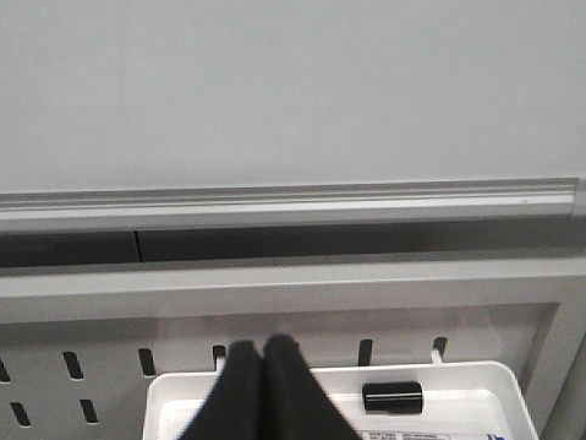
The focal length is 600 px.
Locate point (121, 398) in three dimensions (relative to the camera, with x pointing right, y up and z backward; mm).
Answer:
(-105, -109, -363)

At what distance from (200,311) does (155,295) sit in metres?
0.03

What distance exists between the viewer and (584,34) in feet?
0.79

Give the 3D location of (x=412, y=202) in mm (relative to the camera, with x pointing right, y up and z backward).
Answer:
(55, 8, -280)

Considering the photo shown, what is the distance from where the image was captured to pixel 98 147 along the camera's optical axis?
0.25 meters

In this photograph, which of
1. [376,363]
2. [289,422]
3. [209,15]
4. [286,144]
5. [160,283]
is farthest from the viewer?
[376,363]

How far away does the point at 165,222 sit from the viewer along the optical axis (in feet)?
0.92

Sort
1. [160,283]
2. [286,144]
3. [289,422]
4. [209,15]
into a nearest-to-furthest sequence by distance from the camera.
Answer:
[289,422], [209,15], [286,144], [160,283]

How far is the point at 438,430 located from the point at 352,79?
0.21m

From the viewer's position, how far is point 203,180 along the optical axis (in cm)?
26.6

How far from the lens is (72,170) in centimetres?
25.6

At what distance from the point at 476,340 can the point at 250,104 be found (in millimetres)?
197

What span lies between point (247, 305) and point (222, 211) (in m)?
0.07

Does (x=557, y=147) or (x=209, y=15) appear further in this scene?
(x=557, y=147)

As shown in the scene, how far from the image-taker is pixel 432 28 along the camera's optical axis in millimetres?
232

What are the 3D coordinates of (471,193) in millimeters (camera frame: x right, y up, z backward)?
(83, 13, -283)

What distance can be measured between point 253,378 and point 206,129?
17.0 cm

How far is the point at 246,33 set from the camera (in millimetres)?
227

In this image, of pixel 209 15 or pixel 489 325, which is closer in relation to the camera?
pixel 209 15

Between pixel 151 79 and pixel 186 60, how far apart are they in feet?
0.05

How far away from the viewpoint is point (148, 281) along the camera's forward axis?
30.2 centimetres

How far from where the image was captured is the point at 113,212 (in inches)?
10.62

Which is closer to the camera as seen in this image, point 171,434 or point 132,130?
point 132,130
